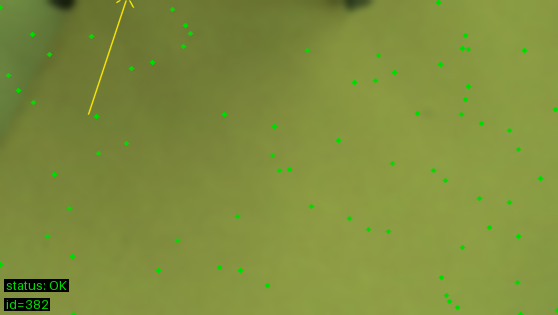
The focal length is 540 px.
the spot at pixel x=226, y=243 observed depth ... 13.3 centimetres.
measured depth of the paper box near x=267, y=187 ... 13.9 centimetres.
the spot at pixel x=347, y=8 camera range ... 15.0 centimetres.
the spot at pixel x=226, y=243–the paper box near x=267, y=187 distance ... 1.7 centimetres.
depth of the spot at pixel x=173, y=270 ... 12.6 centimetres.
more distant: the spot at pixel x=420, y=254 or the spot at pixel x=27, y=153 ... The spot at pixel x=420, y=254.
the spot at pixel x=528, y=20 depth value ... 18.4 centimetres.
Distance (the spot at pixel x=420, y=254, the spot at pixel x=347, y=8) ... 7.3 centimetres.
